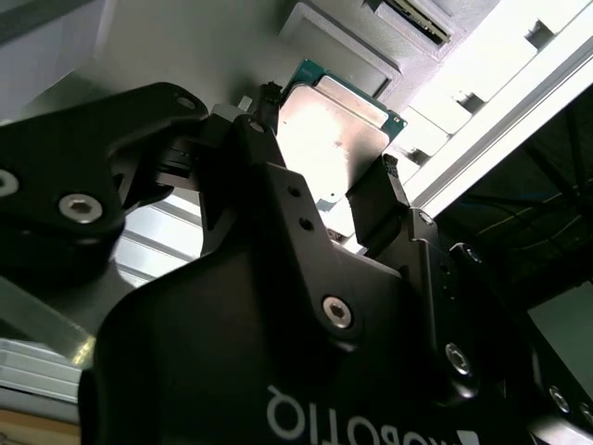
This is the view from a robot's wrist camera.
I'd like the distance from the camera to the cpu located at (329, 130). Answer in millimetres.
around 148 mm

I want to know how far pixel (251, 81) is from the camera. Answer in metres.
around 0.181 m

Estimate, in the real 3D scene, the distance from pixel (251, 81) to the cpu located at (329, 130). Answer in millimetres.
around 59 mm

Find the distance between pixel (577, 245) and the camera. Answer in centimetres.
around 139.4 cm

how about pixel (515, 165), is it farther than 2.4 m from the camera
no

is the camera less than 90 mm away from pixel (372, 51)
no

